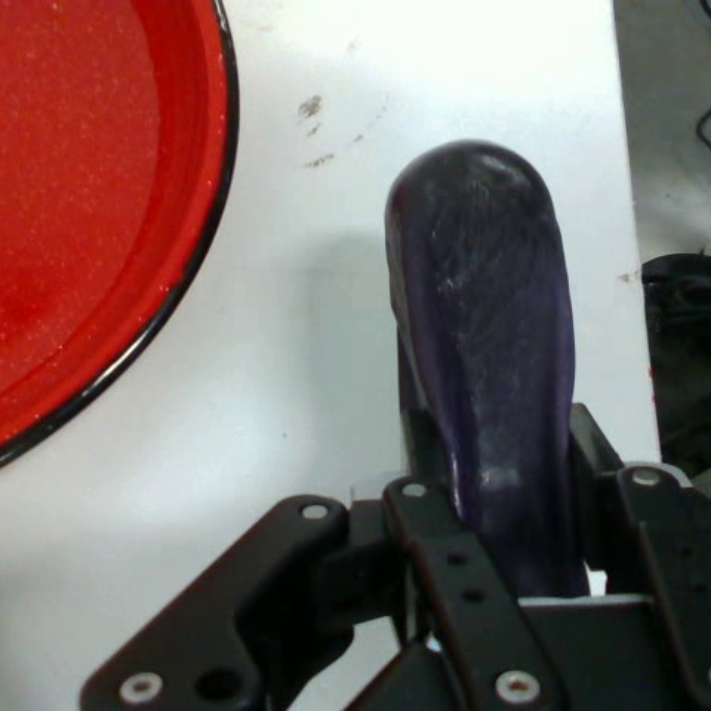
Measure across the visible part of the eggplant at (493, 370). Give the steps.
Physical size ≈ 3.3 cm
Edges: (412, 380), (574, 361)
Size in pixels = √((574 − 412)² + (380 − 361)²) = 163 px
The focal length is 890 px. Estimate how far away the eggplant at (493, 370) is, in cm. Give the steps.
Depth = focal length × physical size / size in pixels = 890 × 3.3 / 163 = 18.0 cm
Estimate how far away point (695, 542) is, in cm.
12.2
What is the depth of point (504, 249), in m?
0.181
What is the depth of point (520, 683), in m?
0.095
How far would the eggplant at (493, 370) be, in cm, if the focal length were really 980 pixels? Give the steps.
Depth = focal length × physical size / size in pixels = 980 × 3.3 / 163 = 19.8 cm
